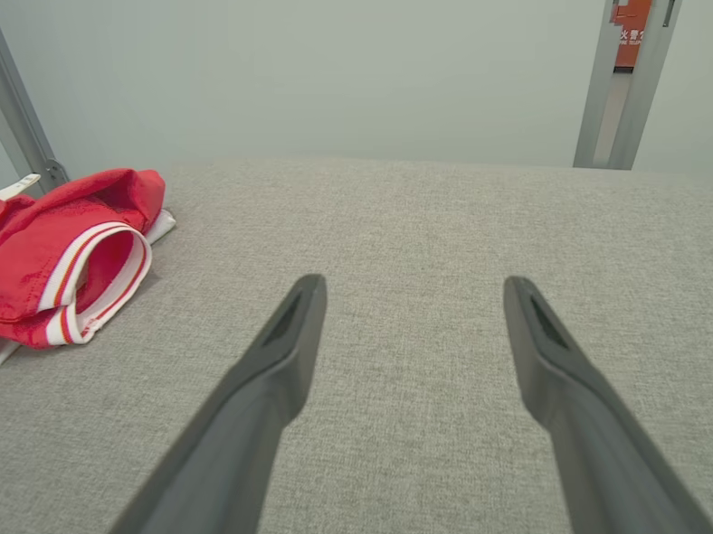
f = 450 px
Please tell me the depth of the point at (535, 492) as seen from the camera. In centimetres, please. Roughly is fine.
17 cm

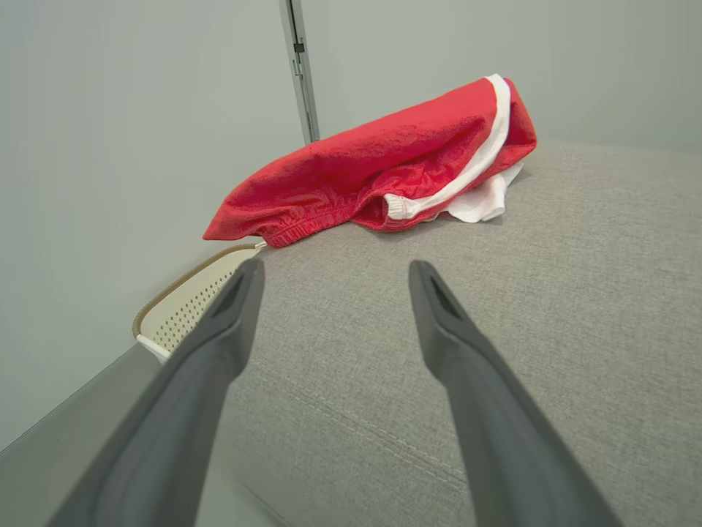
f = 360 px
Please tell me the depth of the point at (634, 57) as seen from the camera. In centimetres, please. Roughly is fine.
62 cm

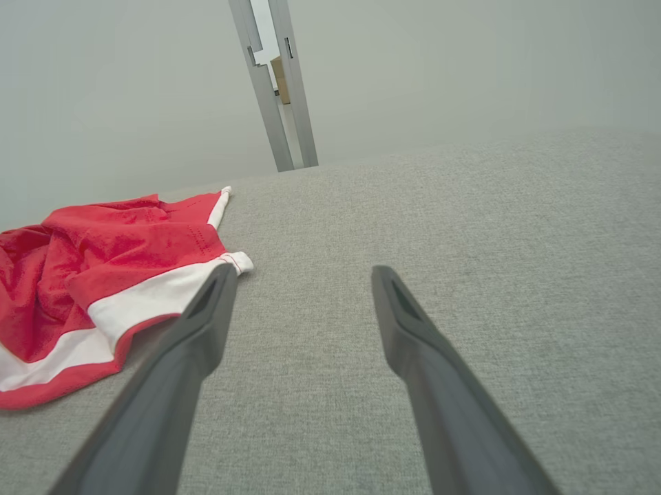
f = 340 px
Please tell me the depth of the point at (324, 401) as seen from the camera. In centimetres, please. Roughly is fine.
18 cm

